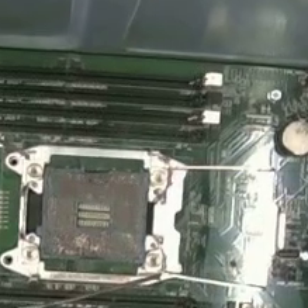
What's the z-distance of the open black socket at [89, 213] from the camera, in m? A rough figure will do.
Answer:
0.31 metres
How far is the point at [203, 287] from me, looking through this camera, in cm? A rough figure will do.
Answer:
32 centimetres
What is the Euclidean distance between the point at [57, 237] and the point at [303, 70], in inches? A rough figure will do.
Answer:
7 inches
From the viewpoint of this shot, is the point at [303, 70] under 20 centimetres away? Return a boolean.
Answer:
false
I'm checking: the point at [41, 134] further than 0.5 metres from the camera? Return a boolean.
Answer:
false
